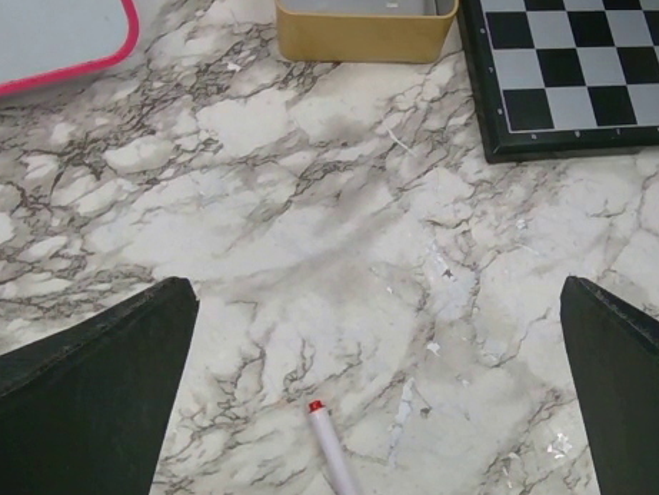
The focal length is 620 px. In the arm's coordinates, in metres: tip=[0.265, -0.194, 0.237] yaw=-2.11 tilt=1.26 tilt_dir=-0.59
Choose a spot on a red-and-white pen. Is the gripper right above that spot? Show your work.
Red-and-white pen: pixel (326, 434)
Going straight down, the gripper lands at: (322, 391)
Offset right in the picture ≈ 0.003 m
Offset up in the picture ≈ -0.024 m
Picture right, in the arm's axes = (cos(yaw), sin(yaw)) = (cos(-2.11), sin(-2.11)) = (-0.513, -0.858)
Picture up, in the arm's axes = (-sin(yaw), cos(yaw)) = (0.858, -0.513)
Move = offset right * picture right + offset up * picture up = 0.003 * (-0.513, -0.858) + (-0.024) * (0.858, -0.513) = (-0.022, 0.010) m
Goal = tip + move = (0.265, -0.194) + (-0.022, 0.010) = (0.243, -0.184) m
Length of the move = sqrt((-0.022)^2 + 0.010^2) = 0.024 m
Lined up (within 0.02 m)? 0.024 >= 0.02, so no
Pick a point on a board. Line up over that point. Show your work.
Board: pixel (633, 40)
Going straight down, the gripper lands at: (322, 391)
Offset right in the picture ≈ 0.215 m
Offset up in the picture ≈ 0.250 m
Picture right, in the arm's axes = (cos(yaw), sin(yaw)) = (cos(-2.11), sin(-2.11)) = (-0.513, -0.858)
Picture up, in the arm's axes = (-sin(yaw), cos(yaw)) = (0.858, -0.513)
Move = offset right * picture right + offset up * picture up = 0.215 * (-0.513, -0.858) + 0.250 * (0.858, -0.513) = (0.104, -0.313) m
Goal = tip + move = (0.265, -0.194) + (0.104, -0.313) = (0.369, -0.507) m
Length of the move = sqrt(0.104^2 + (-0.313)^2) = 0.330 m
Lined up before moving (within 0.02 m)? 0.330 >= 0.02, so no
